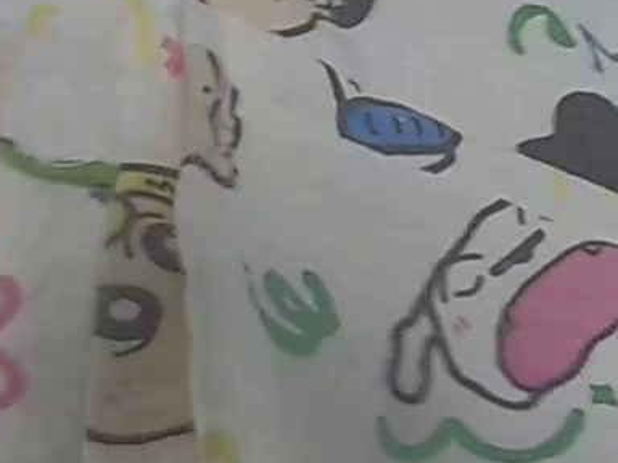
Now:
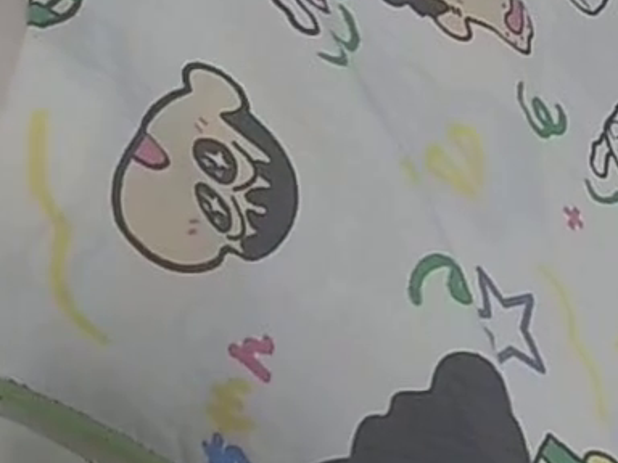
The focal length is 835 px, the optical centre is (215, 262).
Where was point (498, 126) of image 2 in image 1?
out of view
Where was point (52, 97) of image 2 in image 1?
out of view
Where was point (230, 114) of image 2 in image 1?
out of view
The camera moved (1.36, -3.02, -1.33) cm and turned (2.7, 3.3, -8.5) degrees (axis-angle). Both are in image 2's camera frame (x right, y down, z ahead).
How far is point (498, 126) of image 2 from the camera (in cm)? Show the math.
Match in image 1: out of view, so can't triangulate
Depth ≈ 21.6 cm
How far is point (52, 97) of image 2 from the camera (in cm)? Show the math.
Match in image 1: out of view, so can't triangulate
Depth ≈ 15.5 cm
